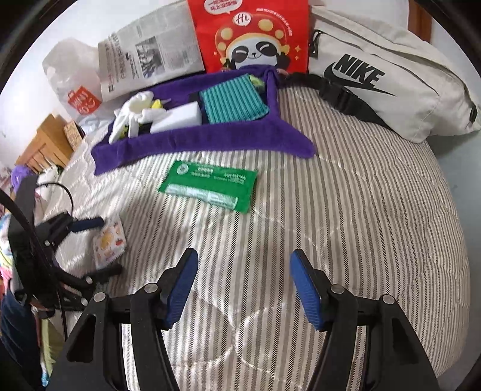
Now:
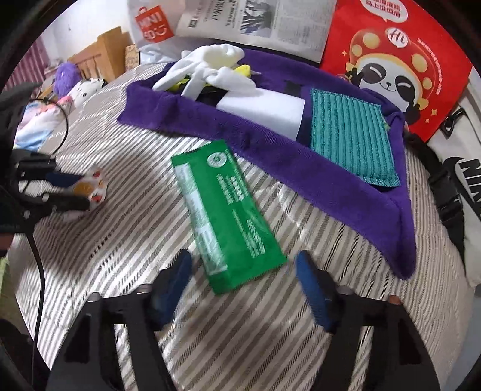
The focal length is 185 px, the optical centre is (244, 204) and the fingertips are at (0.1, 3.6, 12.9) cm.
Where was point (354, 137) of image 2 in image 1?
[232, 102]
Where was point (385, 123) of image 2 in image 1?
[256, 82]
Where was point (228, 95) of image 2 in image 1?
[153, 124]
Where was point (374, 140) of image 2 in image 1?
[245, 96]
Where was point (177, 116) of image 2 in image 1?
[131, 150]
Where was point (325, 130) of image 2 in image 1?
[213, 110]
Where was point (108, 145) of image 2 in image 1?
[96, 191]
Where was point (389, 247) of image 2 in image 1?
[284, 146]
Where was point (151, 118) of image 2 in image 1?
[117, 160]
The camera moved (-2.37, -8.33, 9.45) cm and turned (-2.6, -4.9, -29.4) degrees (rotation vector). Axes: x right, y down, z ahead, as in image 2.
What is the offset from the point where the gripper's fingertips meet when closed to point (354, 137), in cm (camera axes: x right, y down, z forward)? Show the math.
In image 1: (232, 102)
Lens distortion: too large to triangulate
Depth ≈ 14.5 cm
Right of the camera ≈ 10.5 cm
Down from the camera ≈ -6.3 cm
Offset = (right, down, depth) - fingertips = (10.5, -6.3, 14.5) - (0.1, 3.6, 12.9) = (10.4, -9.9, 1.6) cm
If I closed now, would that point be between the fingertips? no
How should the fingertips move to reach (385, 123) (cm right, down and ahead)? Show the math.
In image 1: (256, 82)
Lens distortion: too large to triangulate
Depth ≈ 17.1 cm
Right of the camera ≈ 18.4 cm
Down from the camera ≈ -10.5 cm
Offset = (right, down, depth) - fingertips = (18.4, -10.5, 17.1) - (0.1, 3.6, 12.9) = (18.3, -14.1, 4.2) cm
If I closed now, would that point be between the fingertips? no
